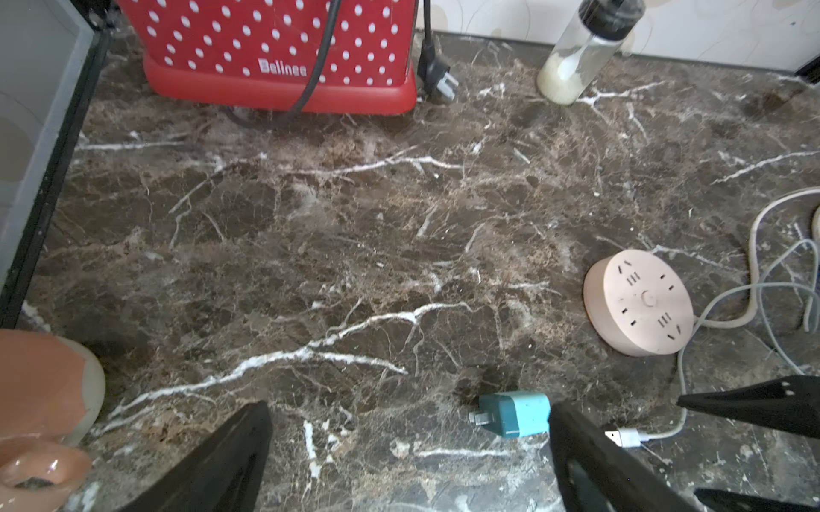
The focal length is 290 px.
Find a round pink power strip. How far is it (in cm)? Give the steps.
Position in the image: (636, 295)
Edge pixels: (593, 325), (684, 286)
Apparent size = √((684 − 593)² + (325 − 286)²) = 99 px
Physical size ≈ 10.7 cm
Depth = focal length × physical size / apparent size = 290 × 10.7 / 99 = 31.3 cm
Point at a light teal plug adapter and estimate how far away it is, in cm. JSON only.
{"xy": [513, 413], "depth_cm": 22.3}
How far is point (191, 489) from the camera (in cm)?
6.3
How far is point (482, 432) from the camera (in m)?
0.254
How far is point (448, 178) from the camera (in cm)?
33.4
